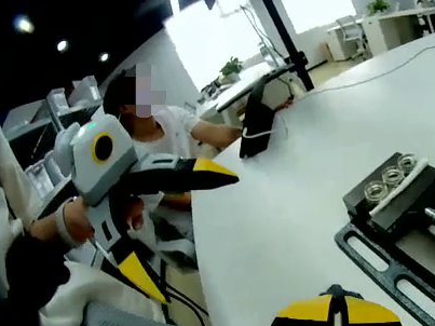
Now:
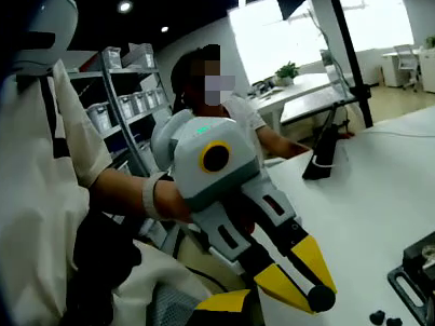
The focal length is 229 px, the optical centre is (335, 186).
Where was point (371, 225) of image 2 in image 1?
[312, 183]
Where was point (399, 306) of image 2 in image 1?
[356, 274]
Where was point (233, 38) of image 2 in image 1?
[174, 48]
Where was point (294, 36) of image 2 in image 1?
[231, 30]
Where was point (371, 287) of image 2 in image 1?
[317, 257]
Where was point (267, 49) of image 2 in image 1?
[208, 51]
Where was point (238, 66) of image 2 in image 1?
[180, 75]
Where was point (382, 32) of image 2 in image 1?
[322, 9]
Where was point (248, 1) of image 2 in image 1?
[182, 7]
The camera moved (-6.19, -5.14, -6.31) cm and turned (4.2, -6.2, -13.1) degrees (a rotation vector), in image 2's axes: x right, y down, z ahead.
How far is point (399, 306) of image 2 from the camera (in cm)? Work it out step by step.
Match in image 1: (356, 274)
Lens distortion: too large to triangulate
Depth ≈ 25.6 cm
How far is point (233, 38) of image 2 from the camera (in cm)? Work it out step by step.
Match in image 1: (174, 48)
Lens distortion: too large to triangulate
Depth ≈ 329.5 cm
